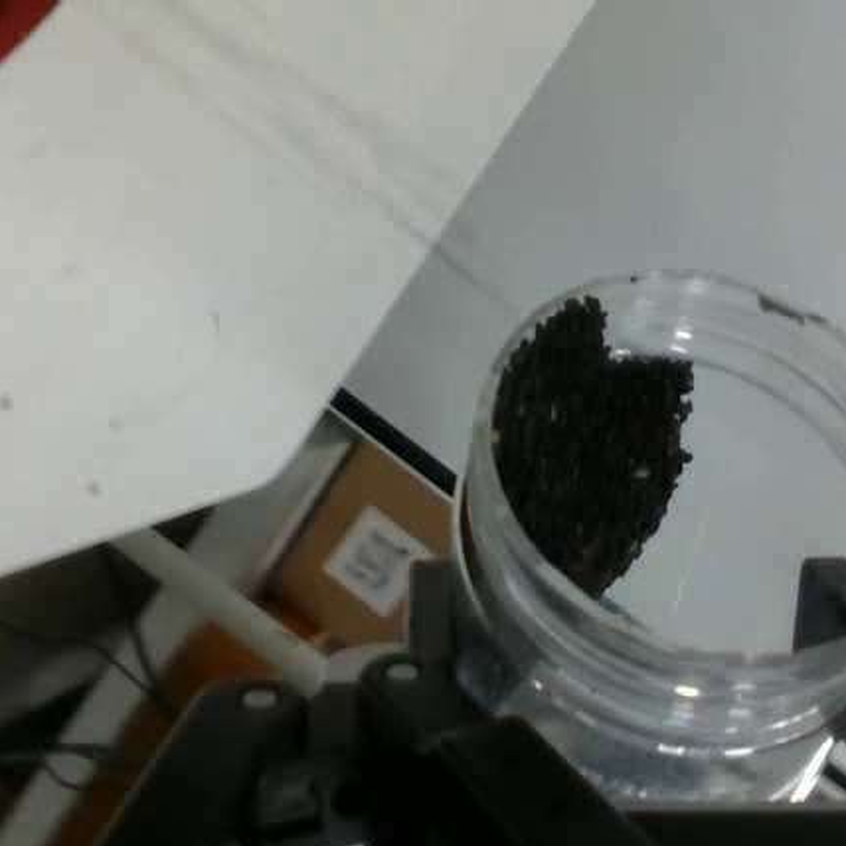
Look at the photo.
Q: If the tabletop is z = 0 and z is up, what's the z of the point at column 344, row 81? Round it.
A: 0 centimetres
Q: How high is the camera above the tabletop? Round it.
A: 21 centimetres
